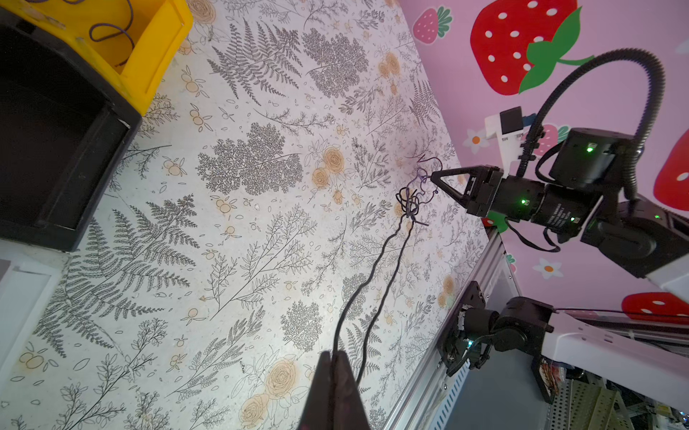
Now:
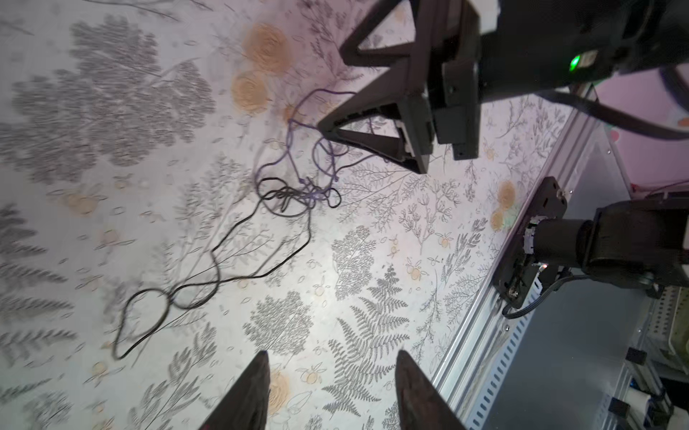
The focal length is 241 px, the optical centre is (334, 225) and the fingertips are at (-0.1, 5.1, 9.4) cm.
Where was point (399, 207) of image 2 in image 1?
[385, 269]
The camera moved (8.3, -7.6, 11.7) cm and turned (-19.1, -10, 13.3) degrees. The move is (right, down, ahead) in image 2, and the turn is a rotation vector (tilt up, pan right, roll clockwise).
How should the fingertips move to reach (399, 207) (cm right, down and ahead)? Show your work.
Same point in image 1: (385, 269)
Lens distortion: small, but non-square pixels can throw off triangulation
Depth by eye ≈ 27.5 cm
Right of the camera ≈ 7.5 cm
Down from the camera ≈ -1.9 cm
From the fingertips = (right, down, depth) − fingertips = (7.5, -1.9, 27.5) − (-0.1, 5.1, 9.4) = (7.6, -7.0, 18.1) cm
Is that point where the fingertips would close? no
